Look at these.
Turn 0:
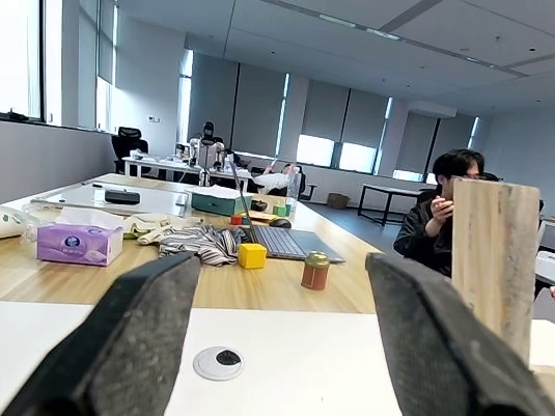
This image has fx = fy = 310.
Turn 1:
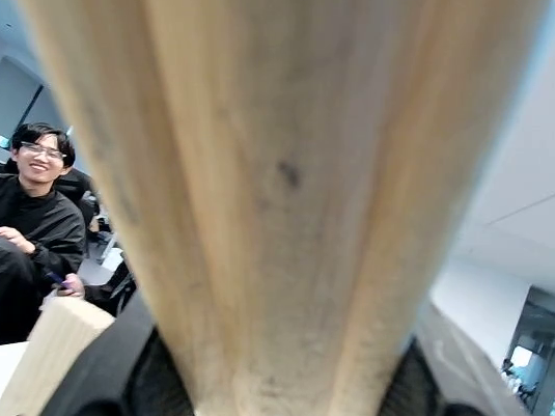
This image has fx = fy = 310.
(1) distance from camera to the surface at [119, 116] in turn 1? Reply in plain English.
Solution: I'd say 4.0 cm.
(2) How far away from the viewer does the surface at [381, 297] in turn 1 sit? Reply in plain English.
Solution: Estimated at 5.1 cm.
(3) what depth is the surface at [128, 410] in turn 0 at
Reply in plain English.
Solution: Around 5.7 cm.
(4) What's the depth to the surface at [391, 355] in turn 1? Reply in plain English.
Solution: 5.8 cm or so.
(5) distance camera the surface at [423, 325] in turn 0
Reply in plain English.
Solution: It's roughly 6.5 cm from the lens.
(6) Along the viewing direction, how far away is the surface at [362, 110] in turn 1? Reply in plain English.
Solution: It's 3.8 cm away.
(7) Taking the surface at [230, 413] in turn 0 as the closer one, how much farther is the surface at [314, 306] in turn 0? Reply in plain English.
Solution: by 25.8 cm
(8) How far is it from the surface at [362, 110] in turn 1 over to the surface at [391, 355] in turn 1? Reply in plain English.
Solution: The distance is about 4.6 cm.
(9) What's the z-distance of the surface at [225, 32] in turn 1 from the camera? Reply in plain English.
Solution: 3.4 cm from the camera.
